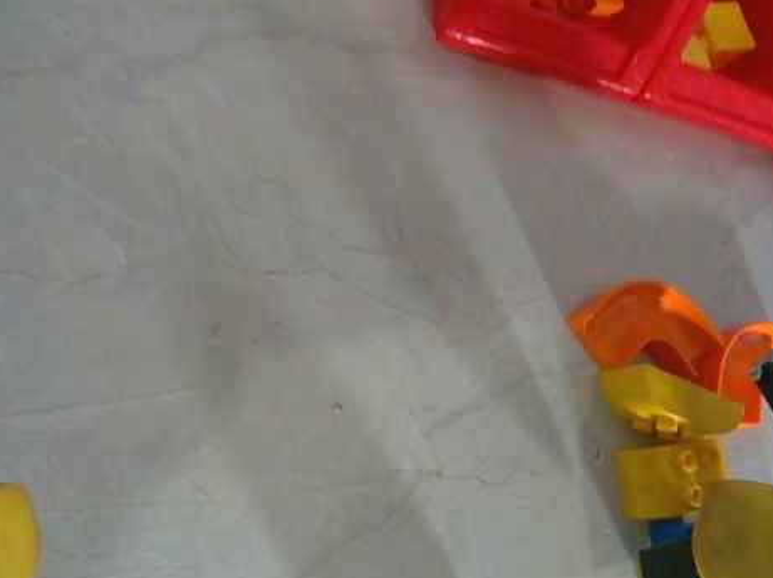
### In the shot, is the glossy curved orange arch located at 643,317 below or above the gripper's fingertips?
above

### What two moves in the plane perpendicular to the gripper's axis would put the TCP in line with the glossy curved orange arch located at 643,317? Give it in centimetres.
14.4 right, 9.6 down

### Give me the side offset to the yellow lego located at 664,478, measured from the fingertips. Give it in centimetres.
14.4 right

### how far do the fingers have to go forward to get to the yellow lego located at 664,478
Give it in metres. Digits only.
0.167

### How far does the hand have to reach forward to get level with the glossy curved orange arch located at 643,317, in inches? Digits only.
8.7

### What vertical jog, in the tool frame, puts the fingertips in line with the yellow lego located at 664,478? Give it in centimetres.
15.2 down

